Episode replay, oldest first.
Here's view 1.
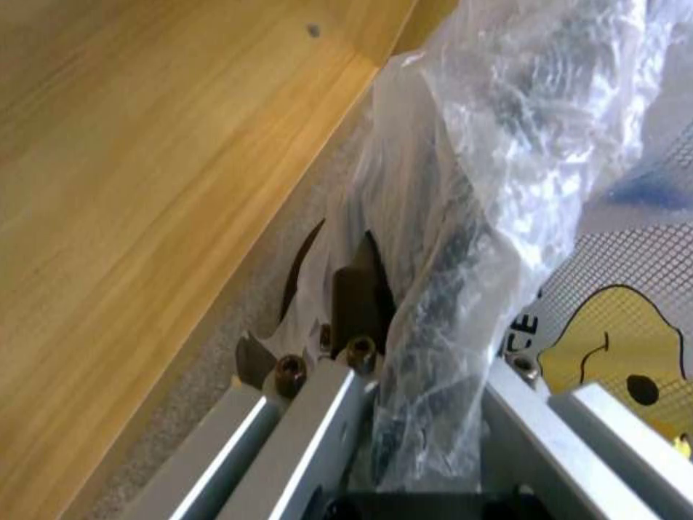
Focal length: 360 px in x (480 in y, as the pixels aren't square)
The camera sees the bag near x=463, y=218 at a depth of 93 millimeters.
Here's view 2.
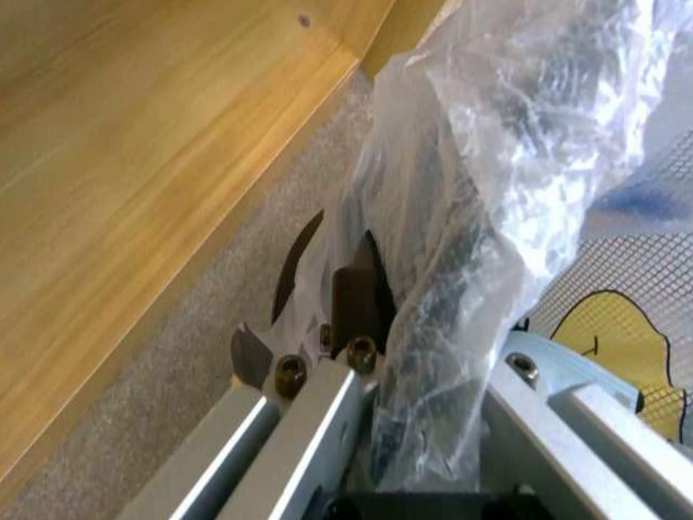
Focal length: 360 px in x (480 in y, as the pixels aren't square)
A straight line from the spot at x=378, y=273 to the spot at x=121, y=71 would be 330 millimeters long.
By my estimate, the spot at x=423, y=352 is 92 millimeters from the camera.
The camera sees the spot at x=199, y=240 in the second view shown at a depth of 325 millimeters.
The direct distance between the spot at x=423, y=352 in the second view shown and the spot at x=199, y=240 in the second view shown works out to 282 millimeters.
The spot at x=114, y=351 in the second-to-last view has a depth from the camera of 232 millimeters.
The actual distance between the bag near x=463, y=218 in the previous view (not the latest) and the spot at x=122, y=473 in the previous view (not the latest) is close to 328 millimeters.
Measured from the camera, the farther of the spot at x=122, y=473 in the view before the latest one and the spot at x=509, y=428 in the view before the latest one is the spot at x=122, y=473 in the view before the latest one.
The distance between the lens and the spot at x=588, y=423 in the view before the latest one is 81 millimeters.
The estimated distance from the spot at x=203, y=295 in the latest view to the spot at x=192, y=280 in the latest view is 21 millimeters.
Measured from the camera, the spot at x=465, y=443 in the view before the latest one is 89 millimeters away.
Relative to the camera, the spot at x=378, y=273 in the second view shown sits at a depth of 126 millimeters.
